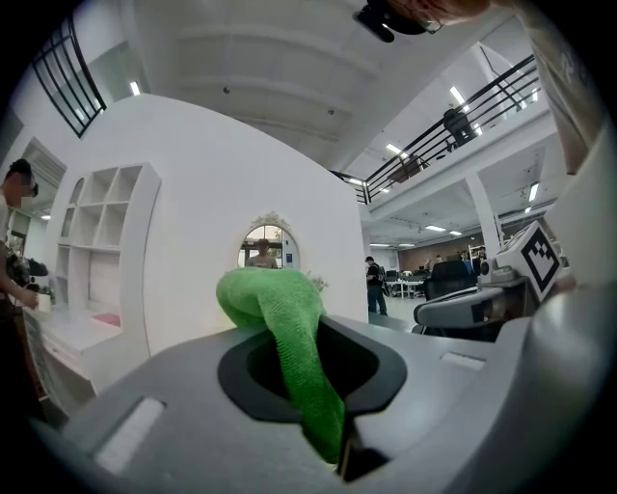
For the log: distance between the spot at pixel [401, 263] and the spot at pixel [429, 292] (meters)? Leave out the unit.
7.08
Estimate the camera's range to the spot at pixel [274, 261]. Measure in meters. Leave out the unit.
1.11
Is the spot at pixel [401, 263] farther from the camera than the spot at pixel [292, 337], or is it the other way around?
spot at pixel [401, 263]
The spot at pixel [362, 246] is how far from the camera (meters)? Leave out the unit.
1.48
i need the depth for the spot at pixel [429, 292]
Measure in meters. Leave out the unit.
1.17
